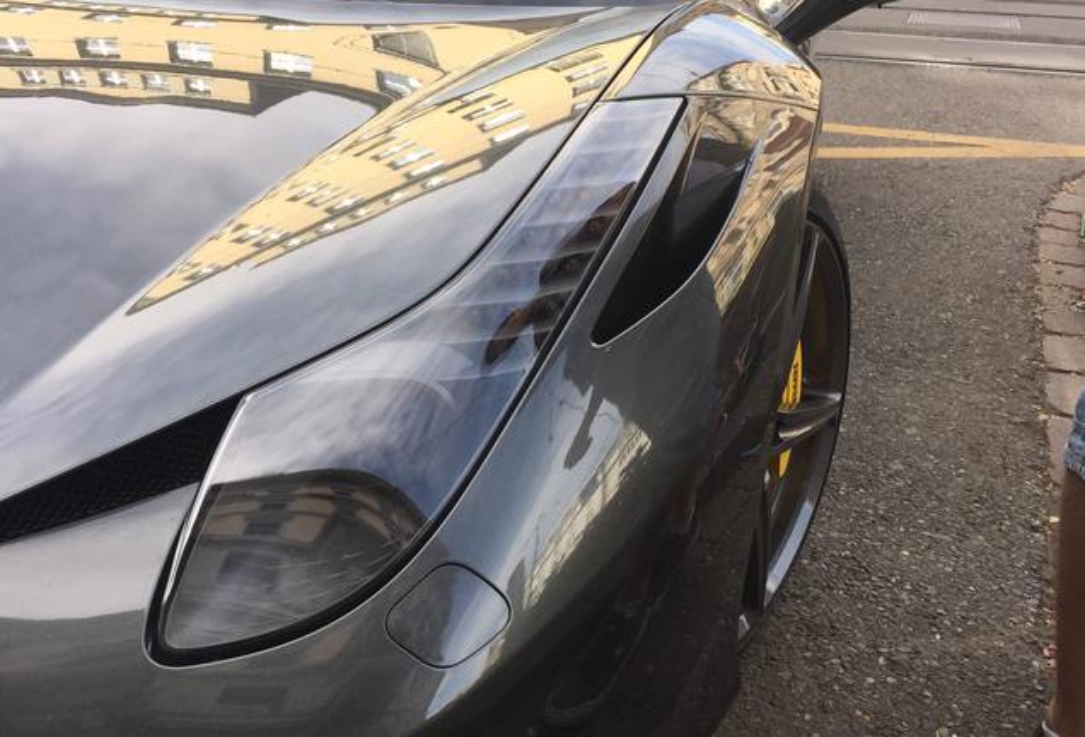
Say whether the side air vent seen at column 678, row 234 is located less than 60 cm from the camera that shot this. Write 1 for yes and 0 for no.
0
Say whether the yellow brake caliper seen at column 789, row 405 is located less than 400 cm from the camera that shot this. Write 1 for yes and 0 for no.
1
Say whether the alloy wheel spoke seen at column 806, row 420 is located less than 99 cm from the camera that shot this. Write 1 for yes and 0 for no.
0
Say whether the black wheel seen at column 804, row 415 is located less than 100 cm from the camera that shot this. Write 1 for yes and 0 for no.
0
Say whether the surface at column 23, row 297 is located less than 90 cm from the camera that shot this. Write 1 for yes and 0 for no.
0
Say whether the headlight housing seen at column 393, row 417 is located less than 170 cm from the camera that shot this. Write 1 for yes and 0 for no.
1
